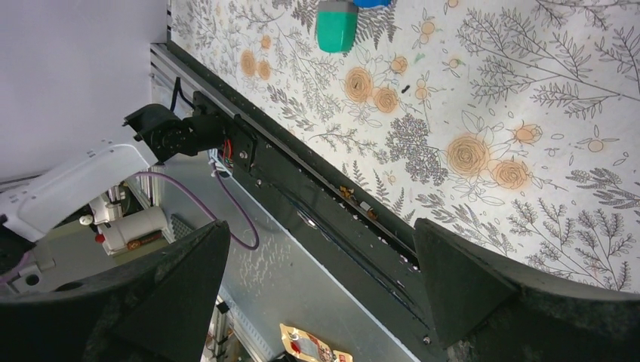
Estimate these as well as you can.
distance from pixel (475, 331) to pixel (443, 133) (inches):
10.5
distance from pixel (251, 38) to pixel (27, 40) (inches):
17.0
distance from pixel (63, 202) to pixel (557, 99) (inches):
22.5
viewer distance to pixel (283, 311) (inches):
25.3
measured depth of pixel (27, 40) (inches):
22.8
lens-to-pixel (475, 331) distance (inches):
3.5
